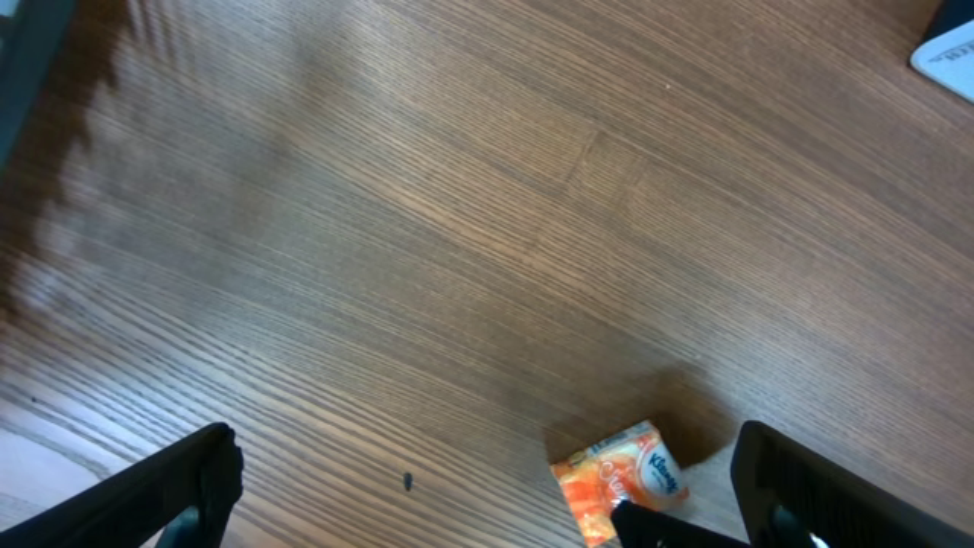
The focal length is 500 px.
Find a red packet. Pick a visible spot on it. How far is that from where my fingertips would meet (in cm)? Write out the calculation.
Where the fingertips would meet: at (483, 449), depth ≈ 9.5 cm
Red packet: at (624, 471), depth ≈ 30.7 cm
Ahead = object depth - fingertip depth = 30.7 - 9.5 = 21.2 cm
Right of the fingertips ≈ 8.6 cm
Down from the fingertips ≈ 8.9 cm
Distance = sqrt(ahead^2 + right^2 + down^2) = sqrt(21.2^2 + 8.6^2 + 8.9^2) = 24.5 cm
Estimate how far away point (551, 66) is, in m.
0.29
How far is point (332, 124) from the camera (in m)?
0.29
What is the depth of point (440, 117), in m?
0.29
